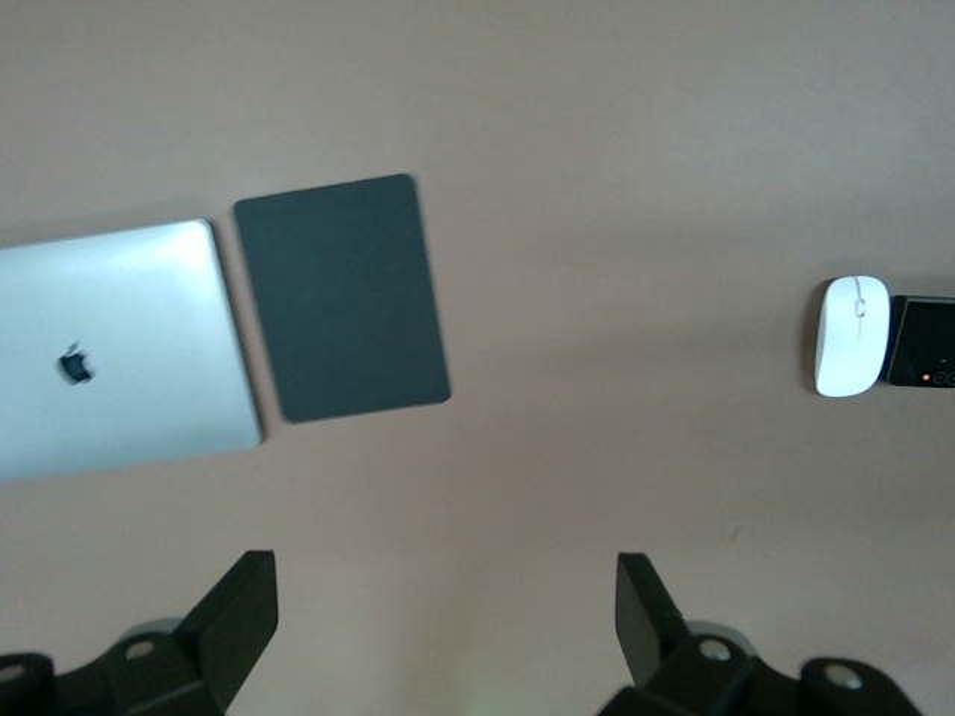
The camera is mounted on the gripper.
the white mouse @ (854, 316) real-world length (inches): 4
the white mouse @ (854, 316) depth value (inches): 20
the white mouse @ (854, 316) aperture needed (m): 0.06
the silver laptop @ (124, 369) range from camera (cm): 53
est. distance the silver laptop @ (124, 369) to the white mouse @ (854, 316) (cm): 66
